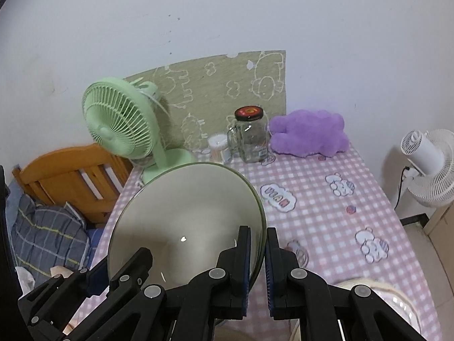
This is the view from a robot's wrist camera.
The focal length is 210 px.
Prompt: If the photo were rotated 360 degrees, which side would the purple plush end up on, right or left?
a. left
b. right
Response: b.

Prompt: Which direction should the jar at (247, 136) be nudged, right or left, to bring it sideways toward the green desk fan in the picture?
a. right
b. left
Response: b.

Prompt: In a copy of this image mirrored left-to-right, is the green desk fan to the left or right of the jar?
a. right
b. left
Response: a.

Prompt: If pixel size alone were used to judge real size, would that method overestimate or underestimate the jar relative to the green desk fan?
a. overestimate
b. underestimate
Response: b.

Prompt: Turning the image 90 degrees counterclockwise, in which half would the purple plush land, bottom or top?
a. bottom
b. top
Response: b.

